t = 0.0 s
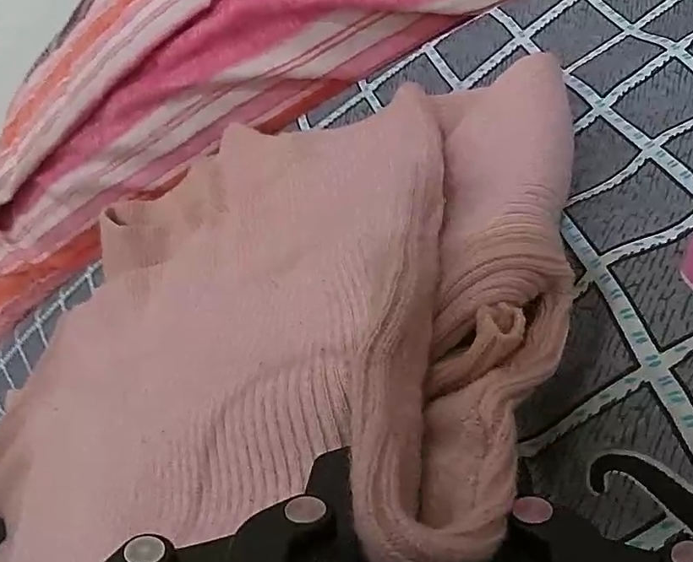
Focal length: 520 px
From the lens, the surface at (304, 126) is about 30 centimeters away.
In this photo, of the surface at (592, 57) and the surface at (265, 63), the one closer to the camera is the surface at (592, 57).
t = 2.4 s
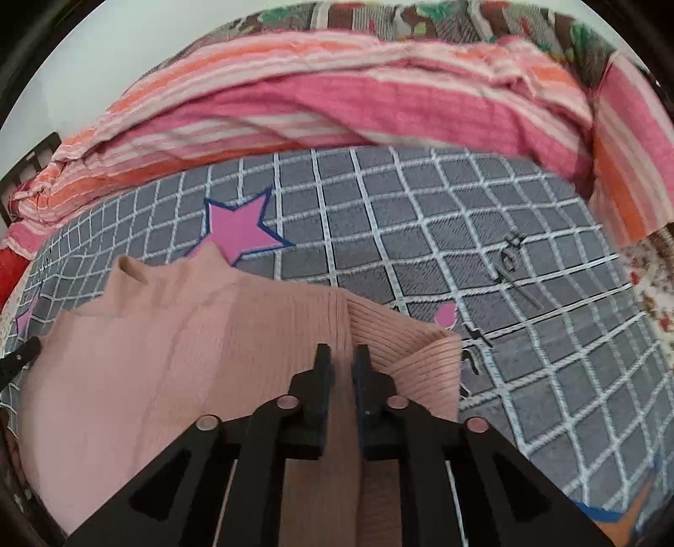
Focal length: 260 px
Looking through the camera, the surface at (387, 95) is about 23 centimeters away.
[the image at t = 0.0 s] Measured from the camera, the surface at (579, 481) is 9 centimeters away.
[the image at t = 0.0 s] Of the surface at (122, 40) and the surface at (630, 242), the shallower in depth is the surface at (630, 242).
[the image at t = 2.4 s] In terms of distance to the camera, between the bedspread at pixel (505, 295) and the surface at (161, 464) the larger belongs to the bedspread at pixel (505, 295).
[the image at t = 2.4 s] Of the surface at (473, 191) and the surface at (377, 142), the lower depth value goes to the surface at (473, 191).
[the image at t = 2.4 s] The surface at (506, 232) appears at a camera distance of 20 centimeters.
